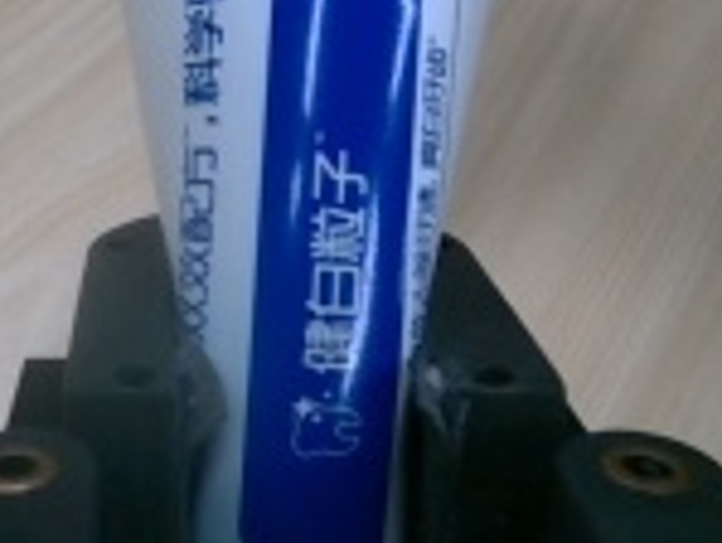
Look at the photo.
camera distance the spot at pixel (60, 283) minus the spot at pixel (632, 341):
-5.2 cm.
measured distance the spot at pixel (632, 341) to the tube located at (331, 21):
21.0 cm.
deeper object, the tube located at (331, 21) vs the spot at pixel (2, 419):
The spot at pixel (2, 419).
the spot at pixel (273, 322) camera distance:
8.5 cm.
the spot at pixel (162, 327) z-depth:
8.5 cm.
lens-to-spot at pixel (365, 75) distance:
8.2 cm.
